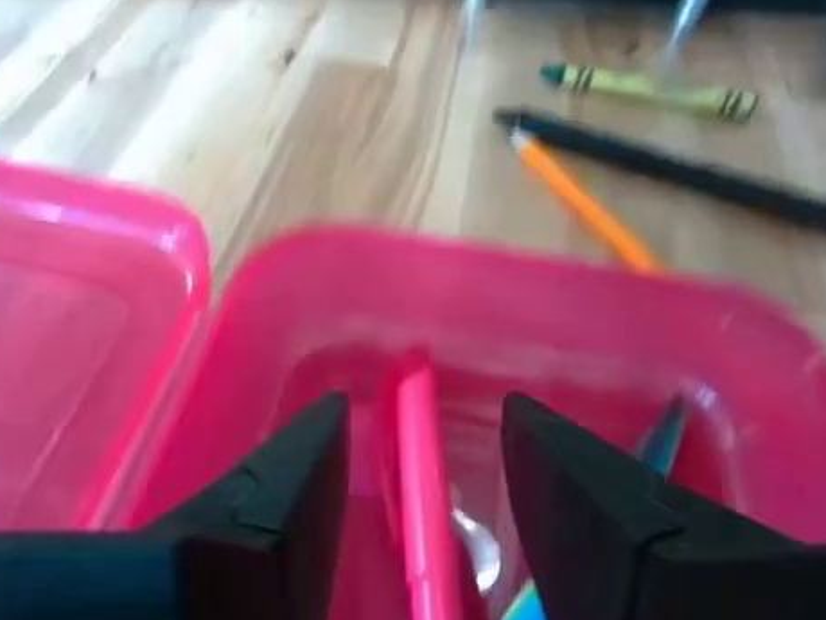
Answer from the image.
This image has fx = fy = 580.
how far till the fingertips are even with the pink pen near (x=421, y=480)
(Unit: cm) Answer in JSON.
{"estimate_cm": 1.5}
